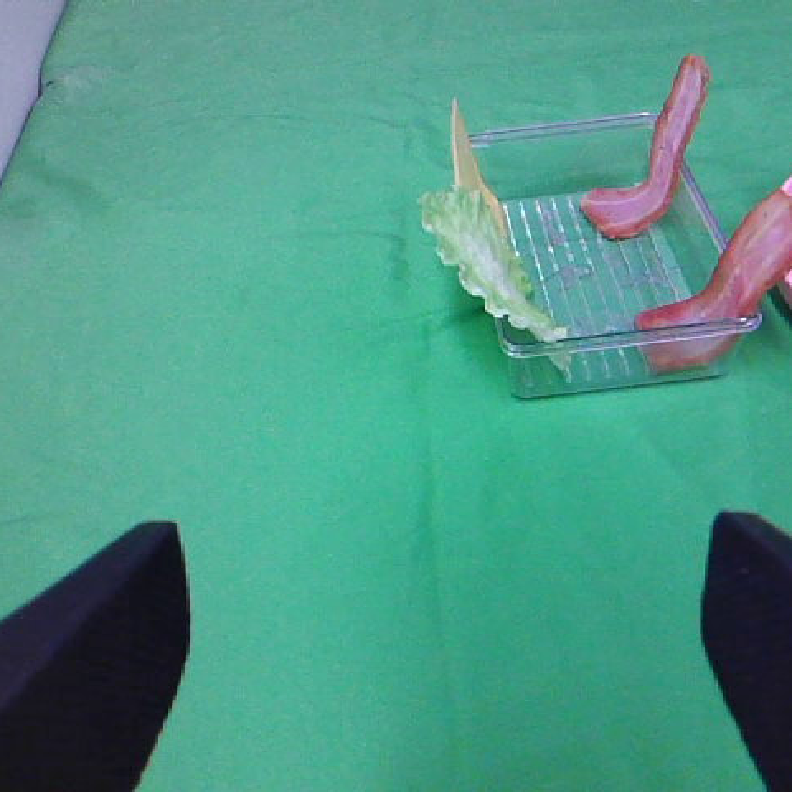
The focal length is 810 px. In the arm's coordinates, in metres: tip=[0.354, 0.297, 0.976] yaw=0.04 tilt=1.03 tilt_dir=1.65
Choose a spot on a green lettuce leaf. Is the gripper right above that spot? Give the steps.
Green lettuce leaf: at (472, 246)
Where the gripper would land: below the picture
Offset right in the picture ~ 0.010 m
Offset up in the picture ~ 0.263 m
Picture right, in the arm's axes = (cos(yaw), sin(yaw)) = (cos(0.04), sin(0.04)) = (0.999, 0.040)
Picture up, in the arm's axes = (-sin(yaw), cos(yaw)) = (-0.040, 0.999)
Move = offset right * picture right + offset up * picture up = 0.010 * (0.999, 0.040) + 0.263 * (-0.040, 0.999) = (-0.001, 0.263) m
Target = tip + move = (0.354, 0.297) + (-0.001, 0.263) = (0.353, 0.560) m
Length of the move = sqrt((-0.001)**2 + 0.263**2) = 0.263 m
Lined up (within 0.02 m)? 0.263 >= 0.02, so no
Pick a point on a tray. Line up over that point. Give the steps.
Tray: at (594, 281)
Where the gripper would land: below the picture
Offset right in the picture ~ 0.086 m
Offset up in the picture ~ 0.301 m
Picture right, in the arm's axes = (cos(yaw), sin(yaw)) = (cos(0.04), sin(0.04)) = (0.999, 0.040)
Picture up, in the arm's axes = (-sin(yaw), cos(yaw)) = (-0.040, 0.999)
Move = offset right * picture right + offset up * picture up = 0.086 * (0.999, 0.040) + 0.301 * (-0.040, 0.999) = (0.074, 0.304) m
Target = tip + move = (0.354, 0.297) + (0.074, 0.304) = (0.428, 0.601) m
Length of the move = sqrt(0.074**2 + 0.304**2) = 0.313 m
Already lined up (within 0.02 m)? 0.313 >= 0.02, so no
